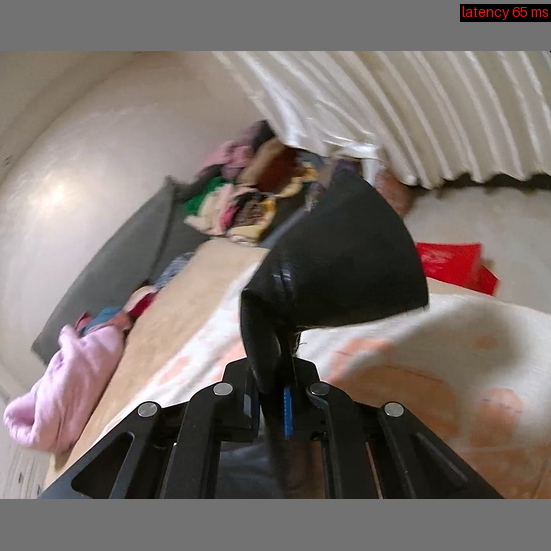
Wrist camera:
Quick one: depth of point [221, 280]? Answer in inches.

I'd say 33.6in.

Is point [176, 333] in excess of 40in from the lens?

Nope

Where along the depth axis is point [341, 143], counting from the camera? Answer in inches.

49.4in, roughly.

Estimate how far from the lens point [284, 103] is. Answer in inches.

It's roughly 52.5in from the lens.

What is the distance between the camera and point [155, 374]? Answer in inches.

About 24.4in.

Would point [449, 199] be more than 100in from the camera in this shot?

Nope

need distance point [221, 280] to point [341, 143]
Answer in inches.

Just about 42.4in.

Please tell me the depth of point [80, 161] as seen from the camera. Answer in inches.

About 61.0in from the camera.

